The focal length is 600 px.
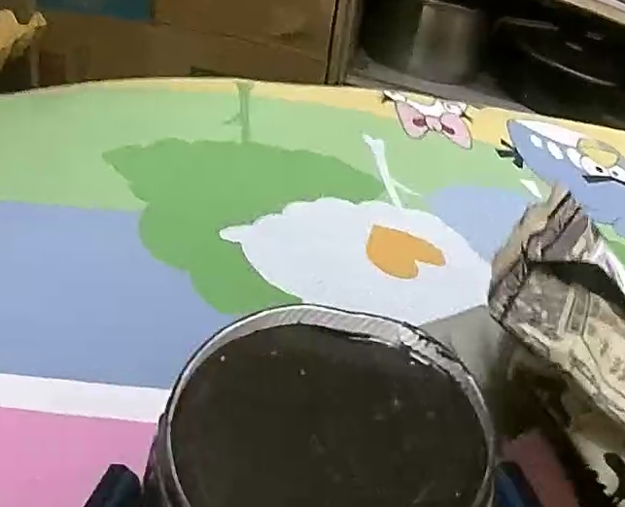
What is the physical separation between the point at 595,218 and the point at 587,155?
0.260 feet

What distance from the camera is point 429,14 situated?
2.518 ft

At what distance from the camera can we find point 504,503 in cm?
9.4

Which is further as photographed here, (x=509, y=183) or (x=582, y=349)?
(x=509, y=183)

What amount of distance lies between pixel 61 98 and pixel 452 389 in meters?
0.291

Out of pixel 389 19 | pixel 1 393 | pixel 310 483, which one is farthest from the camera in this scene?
pixel 389 19

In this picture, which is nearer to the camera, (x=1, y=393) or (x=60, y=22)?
(x=1, y=393)

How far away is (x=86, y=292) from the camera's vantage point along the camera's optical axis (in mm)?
207

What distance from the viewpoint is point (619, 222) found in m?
0.310

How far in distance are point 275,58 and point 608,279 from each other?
1.777 ft

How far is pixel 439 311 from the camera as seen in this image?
226 mm

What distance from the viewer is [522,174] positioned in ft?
1.077

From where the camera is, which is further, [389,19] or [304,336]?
[389,19]

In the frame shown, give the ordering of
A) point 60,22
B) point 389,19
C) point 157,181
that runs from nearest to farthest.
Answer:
point 157,181 → point 60,22 → point 389,19

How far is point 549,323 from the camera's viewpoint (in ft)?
0.340

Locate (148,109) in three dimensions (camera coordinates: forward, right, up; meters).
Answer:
(0.309, -0.087, 0.079)

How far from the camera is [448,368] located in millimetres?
108

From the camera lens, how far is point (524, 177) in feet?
1.072

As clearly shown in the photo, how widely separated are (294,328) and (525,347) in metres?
0.043

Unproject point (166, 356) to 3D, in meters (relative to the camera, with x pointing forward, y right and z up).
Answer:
(0.190, -0.048, -0.033)

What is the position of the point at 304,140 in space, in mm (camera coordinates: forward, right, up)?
(307, -4, 59)

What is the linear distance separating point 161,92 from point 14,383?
198mm

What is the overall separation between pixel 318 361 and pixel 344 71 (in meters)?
0.704
